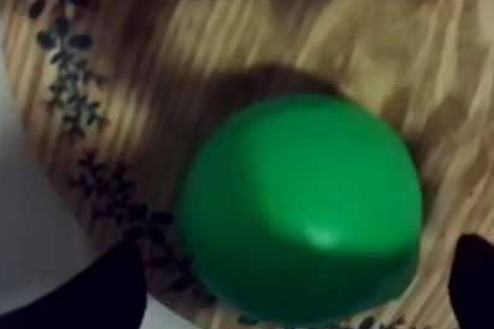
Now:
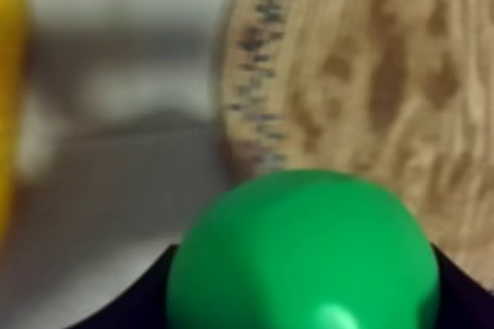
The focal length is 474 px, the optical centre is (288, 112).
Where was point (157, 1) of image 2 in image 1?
out of view
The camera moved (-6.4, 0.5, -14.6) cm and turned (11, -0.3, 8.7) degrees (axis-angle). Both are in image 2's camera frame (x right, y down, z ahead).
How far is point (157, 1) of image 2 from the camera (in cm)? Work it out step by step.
Match in image 1: out of view, so can't triangulate
Depth ≈ 24.1 cm
